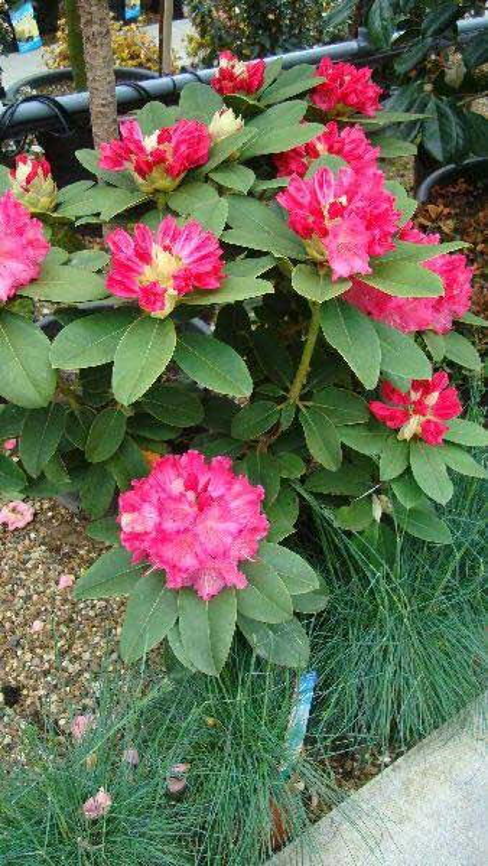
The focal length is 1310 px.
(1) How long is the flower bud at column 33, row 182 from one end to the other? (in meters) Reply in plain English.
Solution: The maximum extent of the flower bud at column 33, row 182 is roughly 0.07 m.
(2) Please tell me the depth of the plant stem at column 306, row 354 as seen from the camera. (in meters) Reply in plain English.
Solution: The distance from the camera to the plant stem at column 306, row 354 is 1.45 m.
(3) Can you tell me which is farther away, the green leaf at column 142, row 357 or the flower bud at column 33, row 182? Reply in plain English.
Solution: Comparing the flower bud at column 33, row 182 and the green leaf at column 142, row 357, the more distant object is the flower bud.
